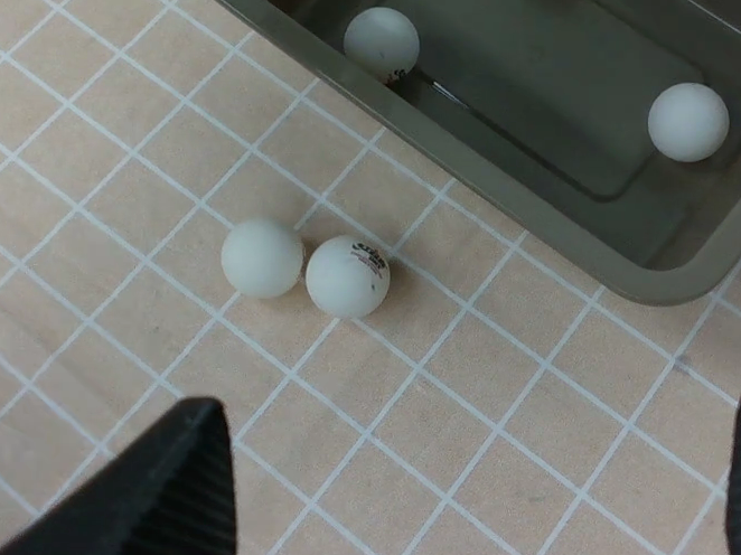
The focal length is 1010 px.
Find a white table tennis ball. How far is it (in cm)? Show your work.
Pixel: (688, 121)
Edge pixels: (648, 122), (729, 122)
Size in the image = 729 − 648 = 81 px
Real size ≈ 4.0 cm
Depth = focal length × real size / size in the image = 1010 × 4.0 / 81 = 49.9 cm
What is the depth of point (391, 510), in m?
0.467
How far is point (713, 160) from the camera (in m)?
0.540
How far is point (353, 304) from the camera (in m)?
0.475
